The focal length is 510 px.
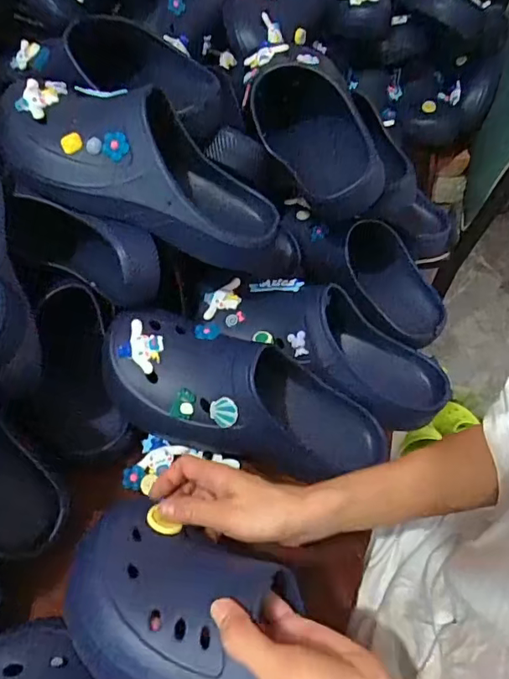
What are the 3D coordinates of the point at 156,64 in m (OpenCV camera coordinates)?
(-0.109, -0.304, 0.554)

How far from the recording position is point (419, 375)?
1.907 ft

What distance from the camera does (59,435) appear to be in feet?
1.687

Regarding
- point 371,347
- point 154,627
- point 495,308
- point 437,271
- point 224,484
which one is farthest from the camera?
point 495,308

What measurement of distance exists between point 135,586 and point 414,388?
35.2 cm

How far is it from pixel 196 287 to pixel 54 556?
31.3 cm

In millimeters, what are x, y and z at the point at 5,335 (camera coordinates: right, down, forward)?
(-213, -4, 434)

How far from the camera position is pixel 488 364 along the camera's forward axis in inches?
56.65

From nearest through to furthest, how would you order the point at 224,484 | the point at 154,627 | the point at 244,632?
the point at 244,632 < the point at 154,627 < the point at 224,484

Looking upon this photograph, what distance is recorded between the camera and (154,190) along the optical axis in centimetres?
46.5

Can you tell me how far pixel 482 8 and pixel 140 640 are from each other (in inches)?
41.22

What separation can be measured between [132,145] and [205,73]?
0.591 feet

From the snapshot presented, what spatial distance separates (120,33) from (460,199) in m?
0.741

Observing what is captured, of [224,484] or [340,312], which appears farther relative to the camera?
[340,312]

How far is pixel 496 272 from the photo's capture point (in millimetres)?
1671

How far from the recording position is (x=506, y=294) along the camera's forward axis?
63.79 inches

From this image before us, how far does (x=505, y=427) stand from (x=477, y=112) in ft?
2.320

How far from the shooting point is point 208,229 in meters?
0.479

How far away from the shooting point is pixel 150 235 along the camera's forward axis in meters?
0.497

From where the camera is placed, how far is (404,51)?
33.71 inches

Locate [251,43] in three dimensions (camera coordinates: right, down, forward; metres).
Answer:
(-0.004, -0.447, 0.752)

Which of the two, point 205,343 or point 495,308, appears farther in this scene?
point 495,308
